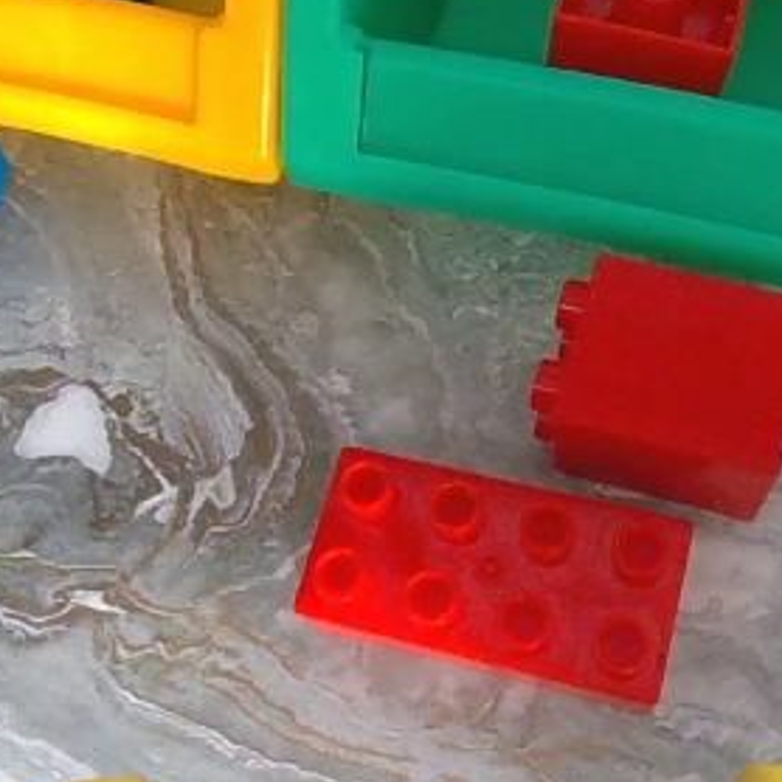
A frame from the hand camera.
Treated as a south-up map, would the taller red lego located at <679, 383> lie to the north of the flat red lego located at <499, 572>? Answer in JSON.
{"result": "no"}

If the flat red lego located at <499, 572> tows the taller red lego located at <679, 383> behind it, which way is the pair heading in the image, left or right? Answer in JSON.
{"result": "left"}

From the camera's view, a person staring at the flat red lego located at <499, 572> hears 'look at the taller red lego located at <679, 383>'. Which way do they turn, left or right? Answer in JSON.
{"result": "right"}

